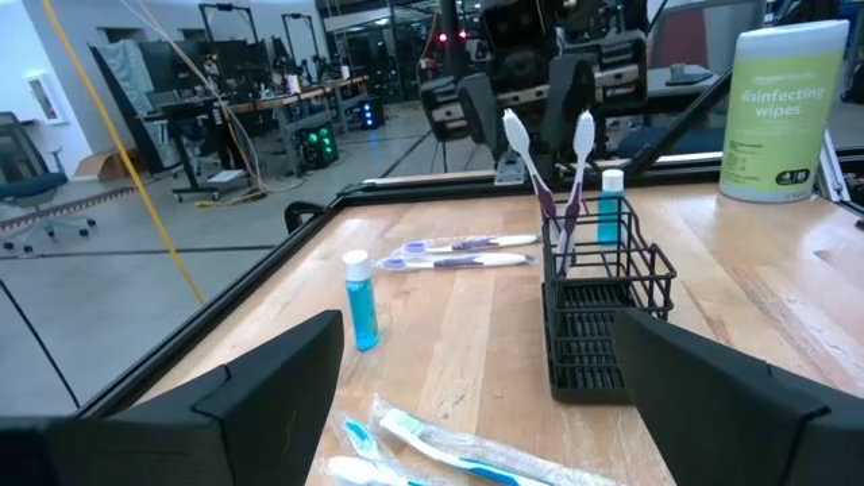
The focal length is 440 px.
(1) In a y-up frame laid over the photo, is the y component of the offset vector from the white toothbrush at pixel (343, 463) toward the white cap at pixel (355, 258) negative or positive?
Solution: positive
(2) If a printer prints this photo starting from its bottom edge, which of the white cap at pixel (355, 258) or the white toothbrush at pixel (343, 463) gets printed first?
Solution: the white toothbrush
